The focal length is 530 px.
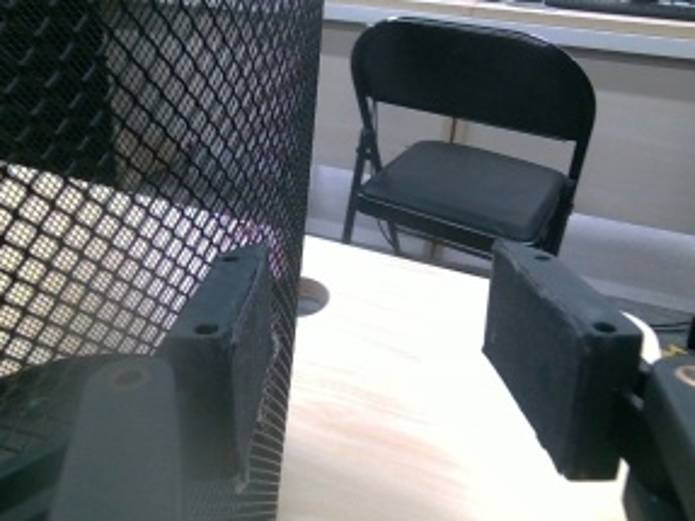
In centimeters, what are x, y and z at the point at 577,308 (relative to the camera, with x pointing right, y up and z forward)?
(3.4, -0.7, 7.9)

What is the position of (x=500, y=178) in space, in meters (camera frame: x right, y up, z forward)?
(0.341, 0.185, 1.186)

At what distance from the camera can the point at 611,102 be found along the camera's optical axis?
129.8cm

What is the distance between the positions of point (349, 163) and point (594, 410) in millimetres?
1581

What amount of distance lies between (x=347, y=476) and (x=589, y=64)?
130.0cm

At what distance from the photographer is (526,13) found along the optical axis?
49.99 inches

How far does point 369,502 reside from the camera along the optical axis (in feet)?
0.850

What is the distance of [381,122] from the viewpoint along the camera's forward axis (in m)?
1.509

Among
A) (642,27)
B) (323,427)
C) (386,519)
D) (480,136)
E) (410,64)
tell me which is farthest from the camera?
(480,136)

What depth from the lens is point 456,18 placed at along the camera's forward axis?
1311mm

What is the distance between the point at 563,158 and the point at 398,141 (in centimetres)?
44.4

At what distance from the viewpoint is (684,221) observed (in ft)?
4.516

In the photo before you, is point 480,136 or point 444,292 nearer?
point 444,292

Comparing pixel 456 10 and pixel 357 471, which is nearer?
pixel 357 471

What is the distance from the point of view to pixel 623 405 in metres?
0.072

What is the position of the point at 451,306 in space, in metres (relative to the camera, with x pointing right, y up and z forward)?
(0.078, -0.034, 0.397)

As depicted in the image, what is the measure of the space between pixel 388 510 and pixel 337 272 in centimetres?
20.3

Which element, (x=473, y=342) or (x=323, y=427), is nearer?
(x=323, y=427)

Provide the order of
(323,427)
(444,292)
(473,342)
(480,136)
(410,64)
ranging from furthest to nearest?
(480,136) > (410,64) > (444,292) > (473,342) > (323,427)

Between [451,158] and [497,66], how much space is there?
16.83 inches

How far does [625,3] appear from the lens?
1.391 m

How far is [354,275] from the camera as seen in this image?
1.390ft
